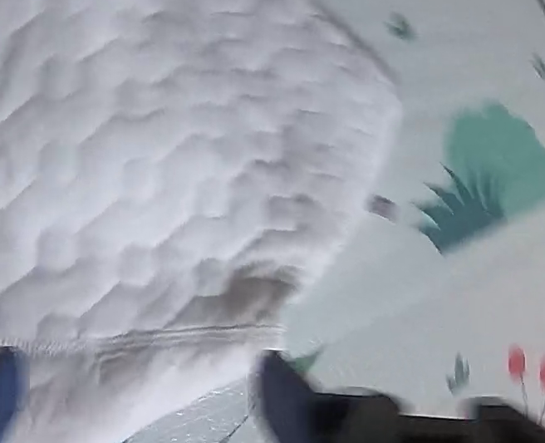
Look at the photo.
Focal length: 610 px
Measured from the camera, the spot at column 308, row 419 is 10 centimetres away.
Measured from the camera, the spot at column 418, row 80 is 46 centimetres away.
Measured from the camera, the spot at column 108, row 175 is 27 centimetres away.
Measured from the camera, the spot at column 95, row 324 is 27 centimetres away.
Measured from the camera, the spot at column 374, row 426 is 9 centimetres away.
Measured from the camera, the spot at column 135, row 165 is 28 centimetres away.
